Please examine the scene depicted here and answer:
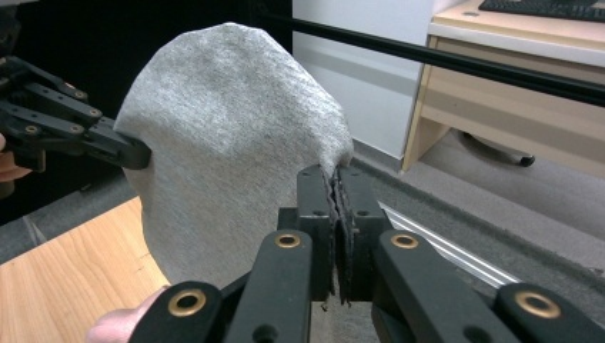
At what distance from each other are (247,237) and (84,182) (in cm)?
161.2

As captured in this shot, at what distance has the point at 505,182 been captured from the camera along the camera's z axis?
1.494 meters

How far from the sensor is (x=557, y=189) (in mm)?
1451

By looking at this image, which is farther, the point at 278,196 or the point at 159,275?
the point at 159,275

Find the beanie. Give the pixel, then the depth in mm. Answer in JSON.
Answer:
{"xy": [229, 157], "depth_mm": 178}

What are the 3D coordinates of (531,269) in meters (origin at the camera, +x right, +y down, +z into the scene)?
(0.839, 0.358, 1.123)

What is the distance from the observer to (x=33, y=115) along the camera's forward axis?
7.79 inches

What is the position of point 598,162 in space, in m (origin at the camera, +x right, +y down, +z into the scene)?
(0.988, -0.030, 1.027)

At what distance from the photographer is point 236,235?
19.3 cm

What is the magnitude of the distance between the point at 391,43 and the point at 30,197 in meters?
1.550

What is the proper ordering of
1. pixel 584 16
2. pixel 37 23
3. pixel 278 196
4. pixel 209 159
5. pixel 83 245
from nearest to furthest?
pixel 278 196 → pixel 209 159 → pixel 83 245 → pixel 37 23 → pixel 584 16

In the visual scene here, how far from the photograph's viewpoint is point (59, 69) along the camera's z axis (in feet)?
3.543

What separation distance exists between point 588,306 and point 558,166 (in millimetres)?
822

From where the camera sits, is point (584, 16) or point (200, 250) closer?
point (200, 250)

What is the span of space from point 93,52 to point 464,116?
1453mm

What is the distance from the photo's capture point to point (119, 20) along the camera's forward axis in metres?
1.149

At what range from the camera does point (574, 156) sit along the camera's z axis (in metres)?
1.065

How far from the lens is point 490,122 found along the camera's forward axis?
1.200 meters
